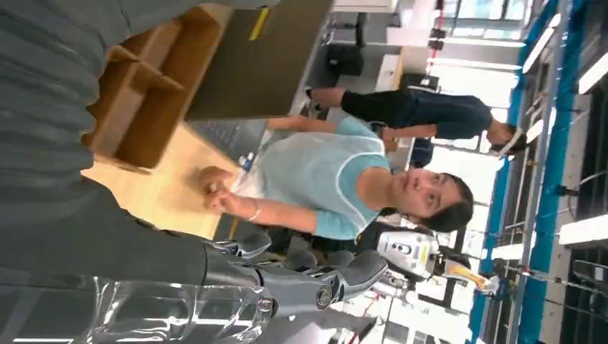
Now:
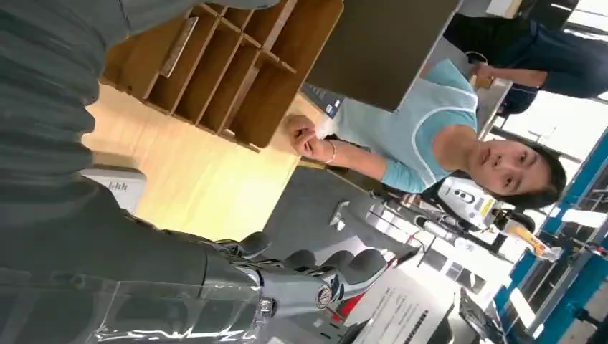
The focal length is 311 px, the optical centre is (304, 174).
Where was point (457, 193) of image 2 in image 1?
[394, 246]
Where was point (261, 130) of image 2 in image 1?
[149, 151]
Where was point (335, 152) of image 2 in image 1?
[259, 208]
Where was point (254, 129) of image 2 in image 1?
[142, 154]
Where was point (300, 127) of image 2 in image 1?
[211, 178]
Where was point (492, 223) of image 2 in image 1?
[433, 270]
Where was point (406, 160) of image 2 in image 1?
[334, 207]
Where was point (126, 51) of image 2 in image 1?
out of view
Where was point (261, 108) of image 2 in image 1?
[148, 130]
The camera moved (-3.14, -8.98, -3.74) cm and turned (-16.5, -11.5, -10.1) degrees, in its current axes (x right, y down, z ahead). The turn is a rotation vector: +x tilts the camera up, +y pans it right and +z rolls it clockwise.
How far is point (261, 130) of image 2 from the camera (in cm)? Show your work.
Same point in image 1: (149, 151)
Lens distortion: small
Without the rotation = (149, 151) rotated by (16.5, 11.5, 10.1) degrees = (227, 40)
Disparity in y = 40 - 130 = -90 px
Pixels from centre = 40 - 174 = -134 px
Depth = (focal length * move down - pixels from centre * move ahead) / disparity = (311 * (-8.98) - (-134) * (-3.74)) / (-90) = (-2792.78 - 501.16) / (-90) = -3293.94 / (-90) = 36.6 cm
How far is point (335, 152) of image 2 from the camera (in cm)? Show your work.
Same point in image 1: (259, 208)
Lens distortion: small
Without the rotation = (259, 208) rotated by (16.5, 11.5, 10.1) degrees = (324, 115)
Disparity in y = 115 - 152 = -37 px
Pixels from centre = 115 - 174 = -59 px
Depth = (focal length * move down - pixels from centre * move ahead) / disparity = (311 * (-8.98) - (-59) * (-3.74)) / (-37) = (-2792.78 - 220.66) / (-37) = -3013.44 / (-37) = 81.4 cm
